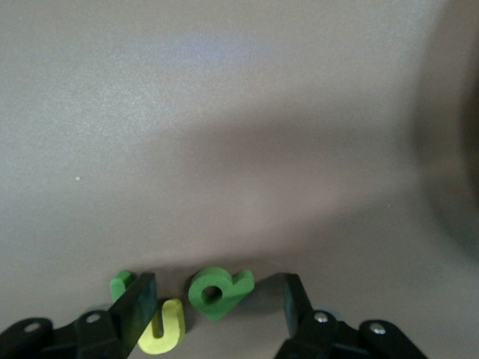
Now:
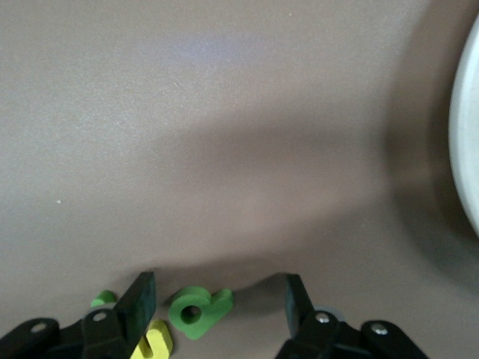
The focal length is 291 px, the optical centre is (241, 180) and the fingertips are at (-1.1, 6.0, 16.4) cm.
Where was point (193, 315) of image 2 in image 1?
[213, 296]
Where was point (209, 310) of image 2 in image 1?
[230, 291]
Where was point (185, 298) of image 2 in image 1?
[205, 278]
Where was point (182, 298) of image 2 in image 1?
[203, 278]
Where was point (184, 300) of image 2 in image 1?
[204, 280]
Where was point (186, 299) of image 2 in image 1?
[207, 279]
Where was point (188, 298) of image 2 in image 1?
[209, 278]
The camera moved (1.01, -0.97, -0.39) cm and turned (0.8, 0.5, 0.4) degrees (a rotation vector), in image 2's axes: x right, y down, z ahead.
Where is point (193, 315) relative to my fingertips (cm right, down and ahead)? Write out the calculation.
In image 1: (213, 296)
Lens distortion: small
With the camera's turn undone = (213, 296) rotated by (-0.8, -0.5, -0.4) degrees = (211, 301)
Shift in x = 211 − 193 = 18 px
Pixels from centre = 211 − 241 = -30 px
Depth = (focal length × move right − pixels from centre × move ahead) / shift = (291 × 1.01 − (-30) × (-0.39)) / 18 = (293.91 − 11.7) / 18 = 282.21 / 18 = 15.7 cm
Right of the camera = (x − centre x) × depth / focal length = (193 − 241) × 15.7 / 291 = -2.6 cm
Down from the camera = (y − centre y) × depth / focal length = (315 − 180) × 15.7 / 291 = 7.3 cm
From the fingertips = (right, down, depth) − fingertips = (-2.6, 7.3, 15.7) − (-1.1, 6.0, 16.4) = (-1.5, 1.3, -0.7) cm
Between the fingers? maybe
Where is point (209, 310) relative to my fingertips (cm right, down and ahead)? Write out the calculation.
In image 1: (230, 291)
Lens distortion: small
With the camera's turn undone = (230, 291) rotated by (-0.8, -0.5, -0.4) degrees = (228, 296)
Shift in x = 228 − 209 = 19 px
Pixels from centre = 228 − 241 = -13 px
Depth = (focal length × move right − pixels from centre × move ahead) / shift = (291 × 1.01 − (-13) × (-0.39)) / 19 = (293.91 − 5.07) / 19 = 288.84 / 19 = 15.2 cm
Right of the camera = (x − centre x) × depth / focal length = (209 − 241) × 15.2 / 291 = -1.7 cm
Down from the camera = (y − centre y) × depth / focal length = (310 − 180) × 15.2 / 291 = 6.8 cm
From the fingertips = (right, down, depth) − fingertips = (-1.7, 6.8, 15.2) − (-1.1, 6.0, 16.4) = (-0.6, 0.8, -1.2) cm
Between the fingers? yes
